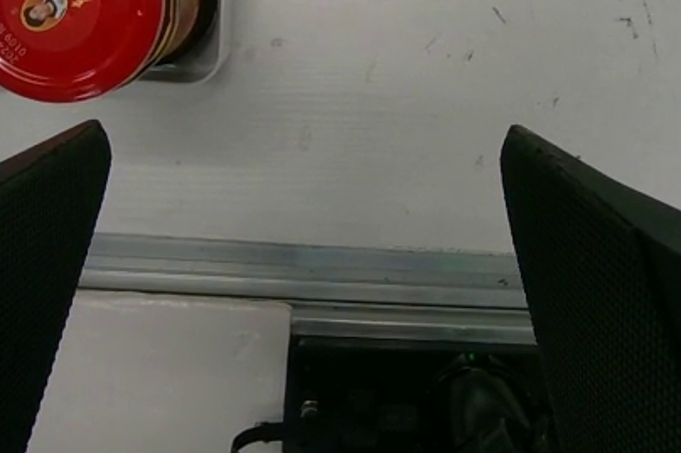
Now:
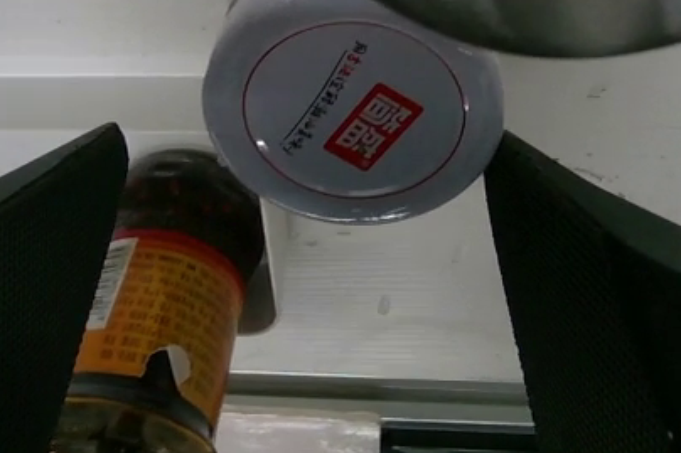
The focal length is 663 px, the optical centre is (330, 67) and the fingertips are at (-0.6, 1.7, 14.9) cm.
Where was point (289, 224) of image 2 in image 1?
[234, 30]
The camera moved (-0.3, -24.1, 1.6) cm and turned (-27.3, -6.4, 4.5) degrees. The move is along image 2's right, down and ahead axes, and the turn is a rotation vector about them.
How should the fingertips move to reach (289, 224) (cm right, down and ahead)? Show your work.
Match in image 1: (234, 30)
Lens distortion: small
Corrected for the turn = (234, 30) rotated by (27.3, 6.4, -4.5) degrees = (284, -314)
Disparity in y = -314 − 224 = -538 px
Pixels from centre = -314 − 67 = -381 px
Depth = (focal length × move down − pixels from centre × move ahead) ÷ disparity = (663 × (-24.1) − (-381) × 1.6) ÷ (-538) = (-15978.3 − (-609.6)) ÷ (-538) = -15368.7 ÷ (-538) = 28.6 cm
Right of the camera = (x − centre x) × depth ÷ focal length = (289 − 330) × 28.6 ÷ 663 = -1.8 cm
Down from the camera = (y − centre y) × depth ÷ focal length = (224 − 67) × 28.6 ÷ 663 = 6.8 cm
Offset = (right, down, depth) − fingertips = (-1.8, 6.8, 28.6) − (-0.6, 1.7, 14.9) = (-1.2, 5.1, 13.7) cm
If I closed now, would that point be between the fingertips? no
